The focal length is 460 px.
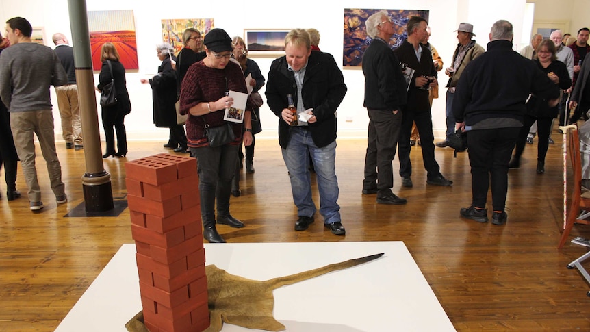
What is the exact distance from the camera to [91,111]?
416 centimetres

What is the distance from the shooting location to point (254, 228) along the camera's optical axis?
3.95 meters

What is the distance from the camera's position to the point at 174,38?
780cm

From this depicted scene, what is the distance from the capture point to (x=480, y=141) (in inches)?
151

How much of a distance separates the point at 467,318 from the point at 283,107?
1.96 meters

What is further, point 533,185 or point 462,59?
point 462,59

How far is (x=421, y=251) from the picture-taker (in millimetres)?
3461

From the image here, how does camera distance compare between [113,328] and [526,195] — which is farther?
[526,195]

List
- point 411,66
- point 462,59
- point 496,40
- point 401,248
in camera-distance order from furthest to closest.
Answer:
point 462,59 → point 411,66 → point 496,40 → point 401,248

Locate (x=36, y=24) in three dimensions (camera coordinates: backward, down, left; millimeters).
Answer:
(-7879, -2435, 4462)

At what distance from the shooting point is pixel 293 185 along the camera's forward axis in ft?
12.5

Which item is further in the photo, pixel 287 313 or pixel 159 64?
pixel 159 64

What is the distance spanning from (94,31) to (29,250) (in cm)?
539

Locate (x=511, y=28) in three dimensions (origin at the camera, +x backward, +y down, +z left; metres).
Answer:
(-3.68, -1.11, -1.75)

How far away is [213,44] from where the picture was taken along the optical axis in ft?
9.99

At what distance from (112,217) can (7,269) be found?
1.09 meters

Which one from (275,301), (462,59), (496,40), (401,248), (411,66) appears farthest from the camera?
(462,59)

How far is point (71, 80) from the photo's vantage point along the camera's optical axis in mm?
6895

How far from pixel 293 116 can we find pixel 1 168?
4282 millimetres

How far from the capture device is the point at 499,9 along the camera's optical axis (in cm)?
738

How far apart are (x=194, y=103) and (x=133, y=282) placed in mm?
1285

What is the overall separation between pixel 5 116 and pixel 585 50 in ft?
30.6

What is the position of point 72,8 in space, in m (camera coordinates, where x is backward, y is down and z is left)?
(-3.95, -1.36, 1.93)
